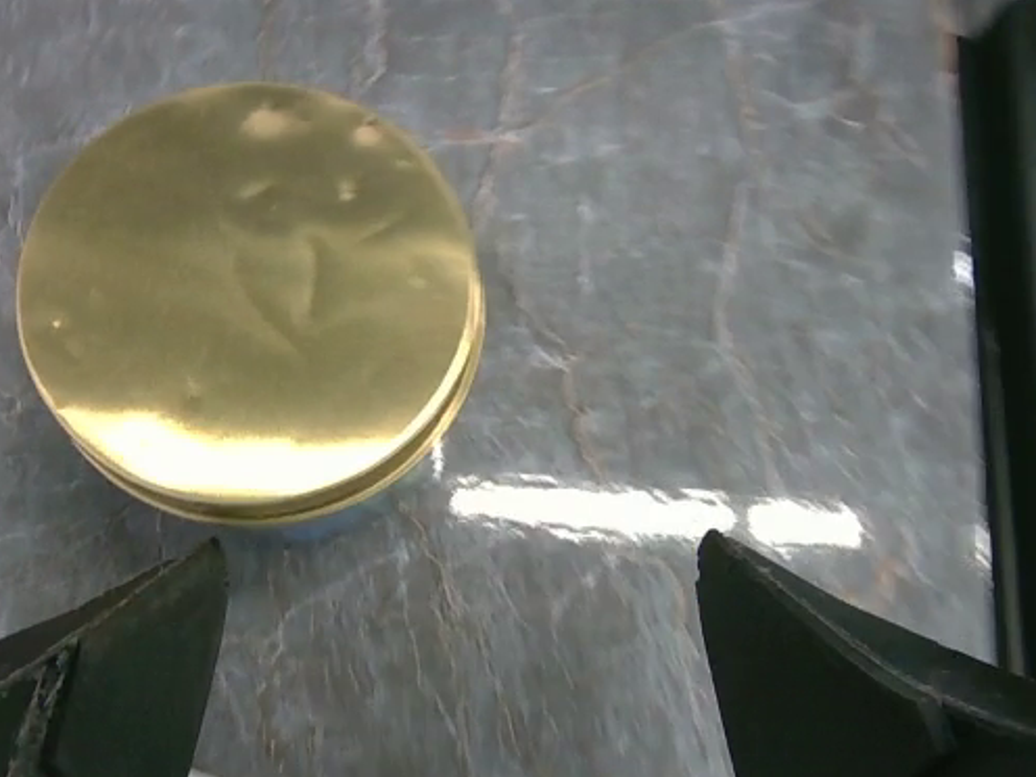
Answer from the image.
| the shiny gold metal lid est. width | 3 inches |
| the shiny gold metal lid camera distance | 6 inches |
